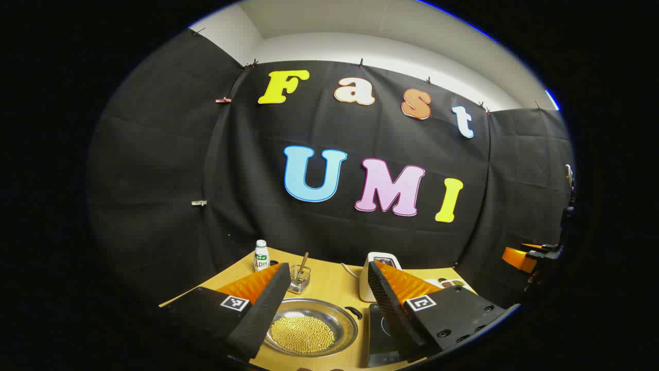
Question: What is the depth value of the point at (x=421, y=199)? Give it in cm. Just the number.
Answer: 83.1

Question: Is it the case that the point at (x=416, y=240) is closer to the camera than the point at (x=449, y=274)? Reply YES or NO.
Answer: NO

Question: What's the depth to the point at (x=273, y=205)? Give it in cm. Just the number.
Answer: 88.0

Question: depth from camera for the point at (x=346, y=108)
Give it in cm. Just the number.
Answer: 83.1

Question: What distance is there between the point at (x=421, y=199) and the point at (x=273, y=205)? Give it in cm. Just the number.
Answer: 83.8

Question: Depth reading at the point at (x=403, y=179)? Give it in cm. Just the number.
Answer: 83.4

